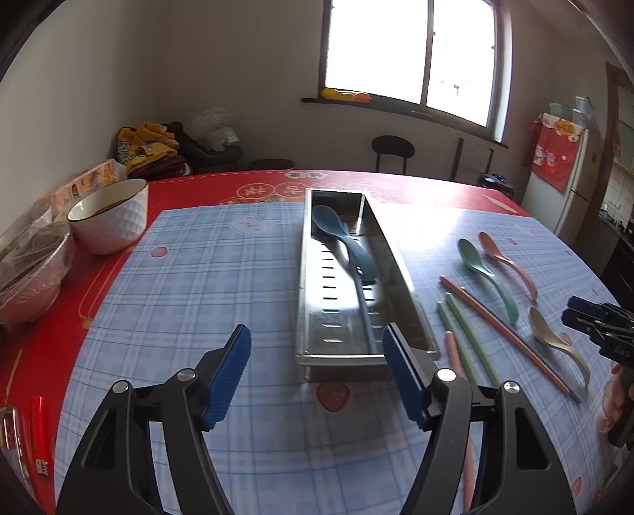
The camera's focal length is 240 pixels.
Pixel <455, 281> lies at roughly 265 millimetres from the camera.
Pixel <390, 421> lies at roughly 138 millimetres from the camera.
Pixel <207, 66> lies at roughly 820 millimetres from the camera.
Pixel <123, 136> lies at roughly 604 millimetres from the camera.
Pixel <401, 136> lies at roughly 1205 millimetres from the camera.
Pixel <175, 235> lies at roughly 308 millimetres from the camera.
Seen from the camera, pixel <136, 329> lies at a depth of 178 millimetres.
